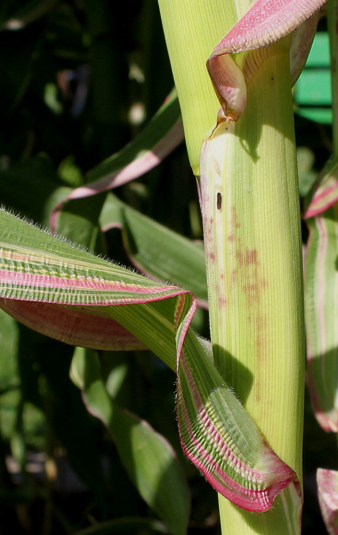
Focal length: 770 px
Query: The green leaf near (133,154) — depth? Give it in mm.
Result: About 350 millimeters.
